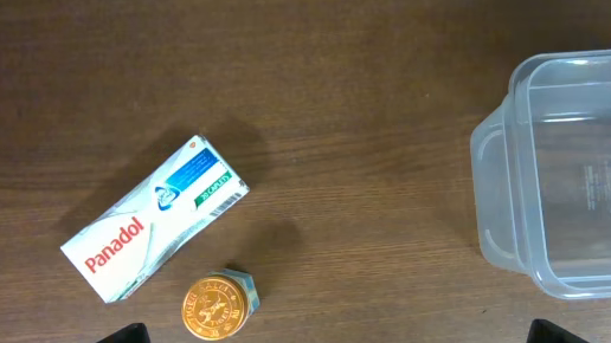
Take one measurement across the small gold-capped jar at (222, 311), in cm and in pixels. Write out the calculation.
Actual span ~ 4.0 cm
Opposite edges: (208, 275), (231, 335)
Span in the image = sqrt((231 - 208)**2 + (335 - 275)**2) = 64 px
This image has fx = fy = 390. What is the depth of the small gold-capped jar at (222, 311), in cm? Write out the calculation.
Depth = focal length * actual span / span in the image = 390 * 4.0 / 64 = 24.4 cm
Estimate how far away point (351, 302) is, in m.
0.289
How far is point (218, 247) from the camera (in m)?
0.289
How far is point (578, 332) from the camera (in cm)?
29.5
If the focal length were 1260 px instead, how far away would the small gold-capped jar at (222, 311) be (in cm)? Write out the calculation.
Depth = focal length * actual span / span in the image = 1260 * 4.0 / 64 = 78.8 cm
